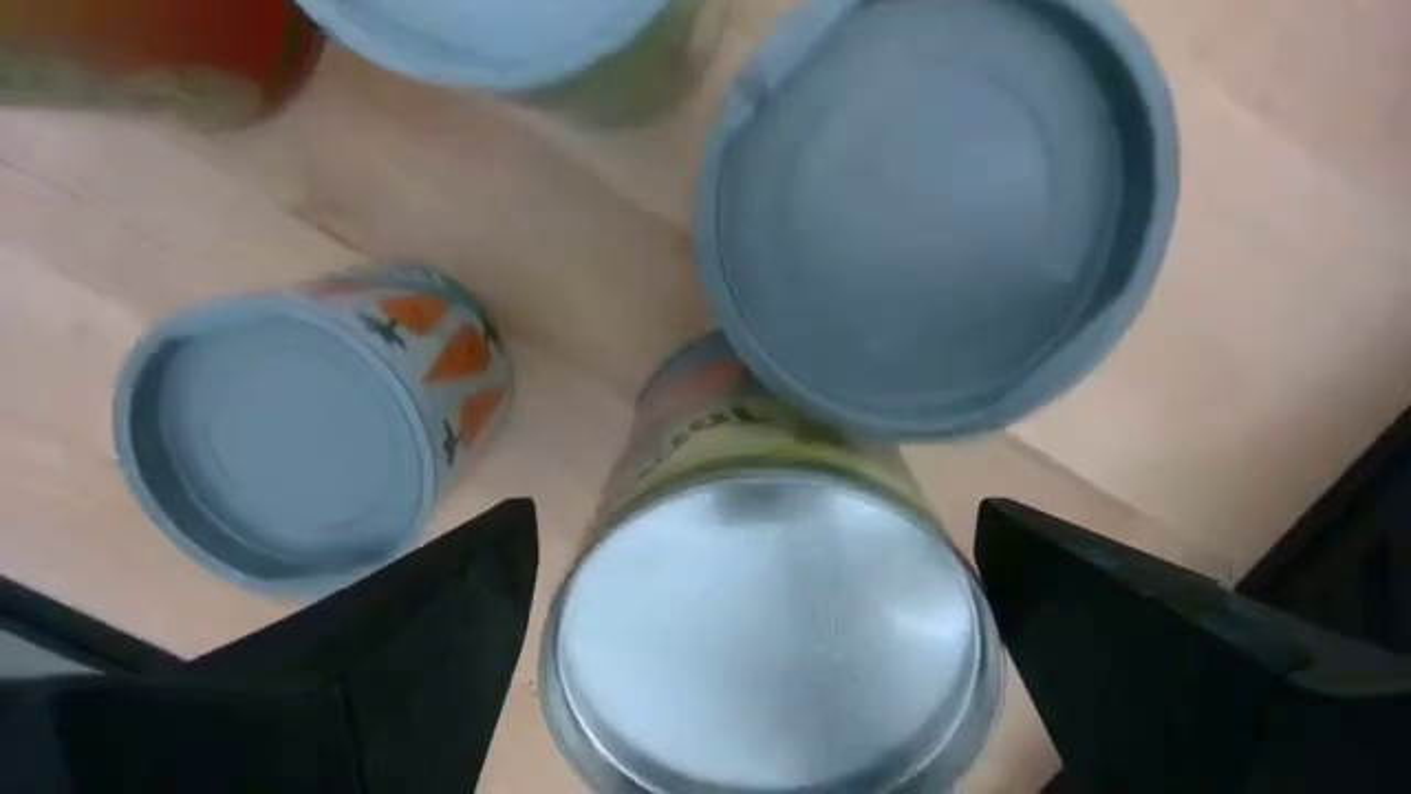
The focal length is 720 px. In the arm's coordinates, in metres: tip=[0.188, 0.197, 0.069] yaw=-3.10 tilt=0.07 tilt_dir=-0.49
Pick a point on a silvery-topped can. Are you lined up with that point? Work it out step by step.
Silvery-topped can: pixel (761, 629)
Going straight down, the gripper lands at: (769, 523)
Gap right in the image ≈ -0.001 m
Gap up in the image ≈ -0.006 m
Image right, in the arm's axes = (cos(yaw), sin(yaw)) = (cos(-3.10), sin(-3.10)) = (-0.999, -0.042)
Image up, in the arm's axes = (-sin(yaw), cos(yaw)) = (0.042, -0.999)
Move = gap right × image right + gap up × image up = -0.001 × (-0.999, -0.042) + (-0.006) × (0.042, -0.999) = (0.001, 0.006) m
New position = tip + move = (0.188, 0.197) + (0.001, 0.006) = (0.189, 0.203) m
Length of the move = √(0.001² + 0.006²) = 0.006 m
Lined up (within 0.02 m)? 0.006 < 0.02, so yes
